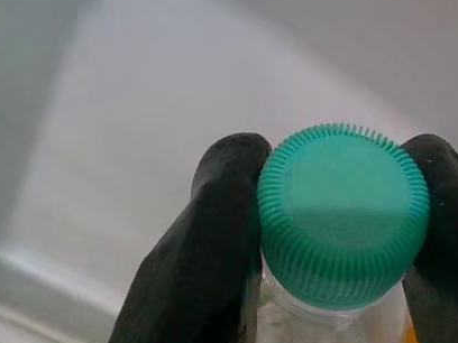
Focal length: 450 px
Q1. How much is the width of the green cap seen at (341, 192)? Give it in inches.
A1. 1.1 in

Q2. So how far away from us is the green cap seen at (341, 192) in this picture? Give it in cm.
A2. 7.8 cm

